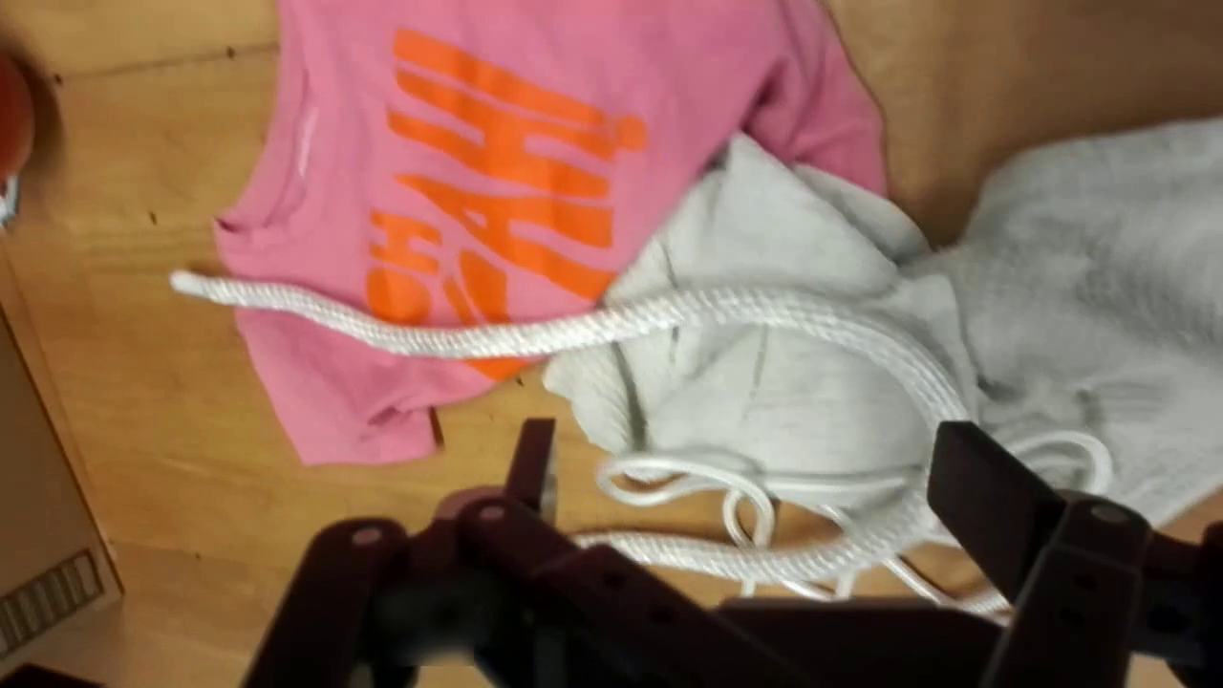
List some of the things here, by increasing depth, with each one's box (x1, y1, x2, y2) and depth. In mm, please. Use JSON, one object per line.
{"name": "pink t-shirt", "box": [216, 0, 884, 463], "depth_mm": 297}
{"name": "cardboard box", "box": [0, 316, 120, 677], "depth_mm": 491}

